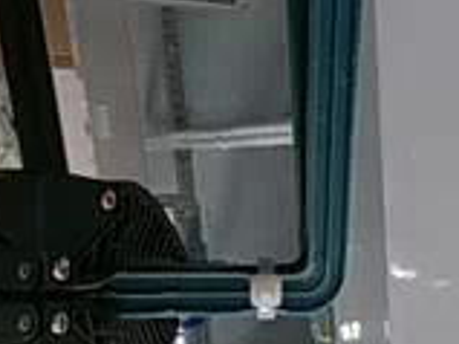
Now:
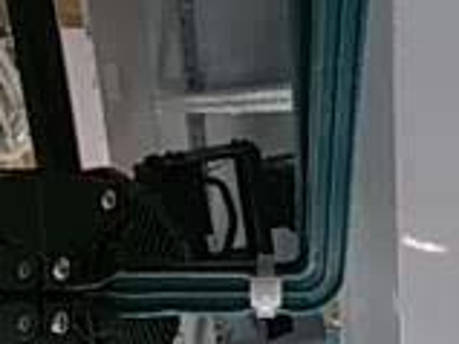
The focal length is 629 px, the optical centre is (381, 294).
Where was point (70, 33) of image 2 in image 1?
[62, 74]
